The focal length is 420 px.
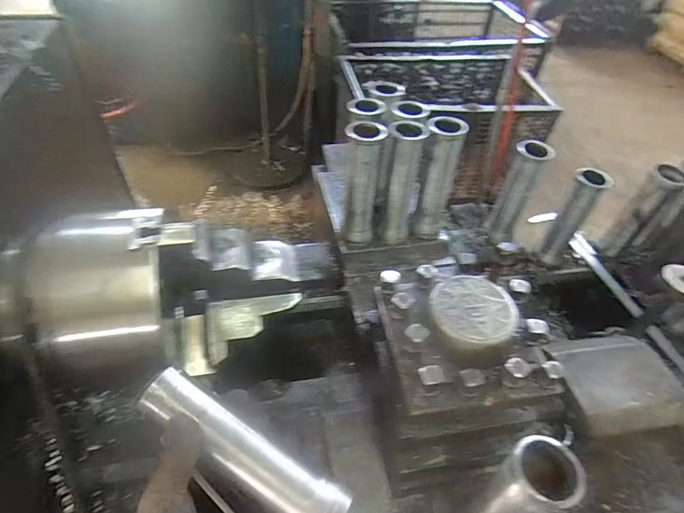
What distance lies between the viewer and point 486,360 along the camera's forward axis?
385 millimetres

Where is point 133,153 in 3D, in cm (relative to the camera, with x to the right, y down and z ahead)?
(-111.1, -55.0, 224.3)

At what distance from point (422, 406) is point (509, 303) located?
0.132 metres

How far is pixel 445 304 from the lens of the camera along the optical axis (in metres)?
0.409

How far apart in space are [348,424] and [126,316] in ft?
0.991

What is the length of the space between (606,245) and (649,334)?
0.673ft

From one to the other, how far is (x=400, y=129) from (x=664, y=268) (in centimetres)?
40.3

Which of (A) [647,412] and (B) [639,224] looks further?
(B) [639,224]

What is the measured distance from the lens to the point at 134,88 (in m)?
2.122

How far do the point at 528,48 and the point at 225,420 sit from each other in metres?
2.389

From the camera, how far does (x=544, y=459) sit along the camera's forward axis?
1.168ft

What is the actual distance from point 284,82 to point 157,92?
0.658 m

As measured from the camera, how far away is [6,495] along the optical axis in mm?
447

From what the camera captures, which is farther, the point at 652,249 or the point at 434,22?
the point at 434,22

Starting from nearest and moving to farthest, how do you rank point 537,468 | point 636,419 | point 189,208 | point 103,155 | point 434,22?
1. point 537,468
2. point 636,419
3. point 103,155
4. point 189,208
5. point 434,22

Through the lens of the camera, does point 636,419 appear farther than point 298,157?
No

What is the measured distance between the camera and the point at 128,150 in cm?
221.6

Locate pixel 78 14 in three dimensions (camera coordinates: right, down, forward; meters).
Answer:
(-1.208, -1.108, 1.929)

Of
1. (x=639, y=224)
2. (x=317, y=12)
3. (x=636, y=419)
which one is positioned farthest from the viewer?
(x=317, y=12)

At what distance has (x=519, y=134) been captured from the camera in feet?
5.871

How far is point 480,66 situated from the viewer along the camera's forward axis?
204.0 centimetres

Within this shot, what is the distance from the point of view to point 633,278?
0.772m

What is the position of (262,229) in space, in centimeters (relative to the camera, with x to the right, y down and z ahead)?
(-26.5, -8.9, 140.7)
